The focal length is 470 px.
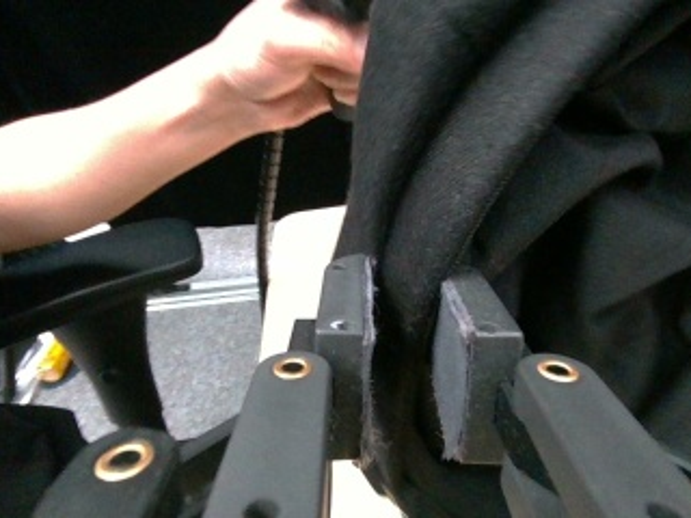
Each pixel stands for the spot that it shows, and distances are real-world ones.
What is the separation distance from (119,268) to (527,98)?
0.38 m

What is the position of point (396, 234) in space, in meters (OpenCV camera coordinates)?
(0.011, -0.005, 0.101)

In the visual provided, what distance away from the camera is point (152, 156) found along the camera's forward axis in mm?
307

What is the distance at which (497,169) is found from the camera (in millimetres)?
82

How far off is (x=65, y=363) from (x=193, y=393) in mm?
436

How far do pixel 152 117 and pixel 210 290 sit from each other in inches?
41.20

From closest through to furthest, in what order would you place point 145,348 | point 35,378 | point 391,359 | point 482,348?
point 482,348
point 391,359
point 145,348
point 35,378

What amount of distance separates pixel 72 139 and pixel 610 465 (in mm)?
347

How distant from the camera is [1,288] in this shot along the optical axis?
0.39 m

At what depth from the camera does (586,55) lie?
0.264 ft

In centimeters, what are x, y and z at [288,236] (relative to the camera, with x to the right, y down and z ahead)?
(-5.8, -2.3, 47.9)

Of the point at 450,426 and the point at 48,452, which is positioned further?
the point at 48,452

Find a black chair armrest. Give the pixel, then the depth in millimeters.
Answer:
(78, 268), 398 millimeters

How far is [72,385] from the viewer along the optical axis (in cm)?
123.5

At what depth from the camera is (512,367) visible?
74 millimetres

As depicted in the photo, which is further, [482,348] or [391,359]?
[391,359]

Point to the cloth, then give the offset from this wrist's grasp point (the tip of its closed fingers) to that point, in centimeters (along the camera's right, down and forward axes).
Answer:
(594,162), offset (5.2, -3.1, 0.4)

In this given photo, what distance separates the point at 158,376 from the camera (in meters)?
1.15

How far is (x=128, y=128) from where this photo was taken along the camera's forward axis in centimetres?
29.8
